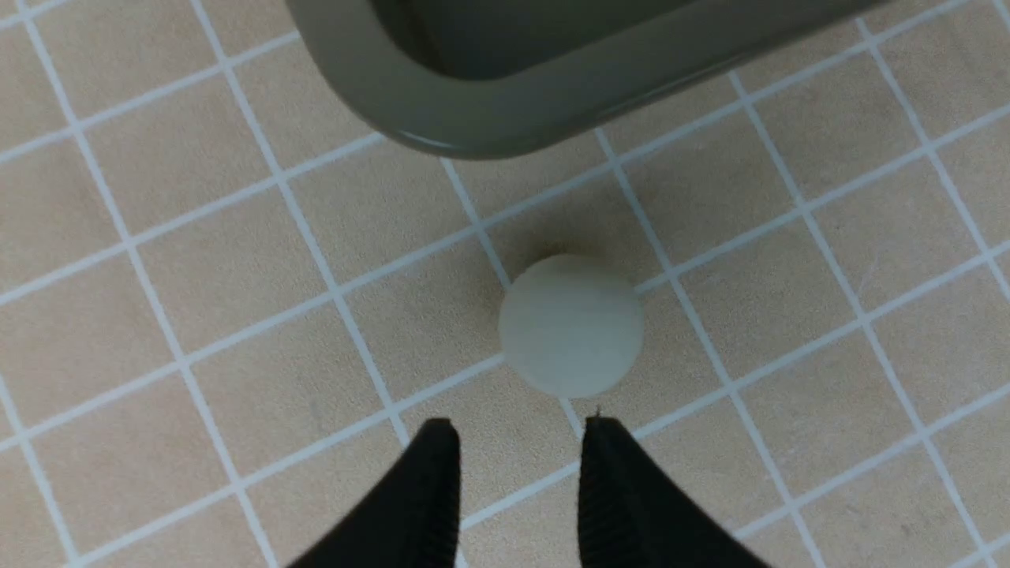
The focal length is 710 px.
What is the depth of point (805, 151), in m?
0.23
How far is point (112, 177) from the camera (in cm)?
21.4
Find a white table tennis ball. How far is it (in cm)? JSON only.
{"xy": [570, 318], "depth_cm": 18.4}
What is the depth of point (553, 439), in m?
0.21
